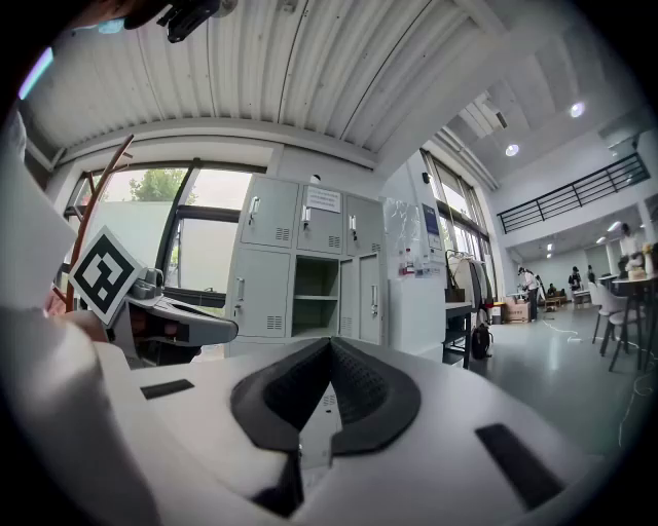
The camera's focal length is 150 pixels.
**Question:** What's the straight distance from the spot at 398,250 over to the spot at 269,170?
A) 135 centimeters B) 74 centimeters C) 41 centimeters
**Answer:** A) 135 centimeters

**Question:** Is the spot at 269,170 at less than 310 centimeters from the camera?
A) Yes B) No
**Answer:** A) Yes

**Question:** Of the spot at 267,177 and the spot at 398,250, is the latter farther from the camera?
A) No B) Yes
**Answer:** B) Yes

**Question:** Say the depth of the spot at 192,233.
A) 72 centimeters B) 122 centimeters
**Answer:** B) 122 centimeters

**Question:** Between the spot at 211,280 and the spot at 453,238, what's closest to the camera?
A) the spot at 453,238 B) the spot at 211,280
**Answer:** B) the spot at 211,280

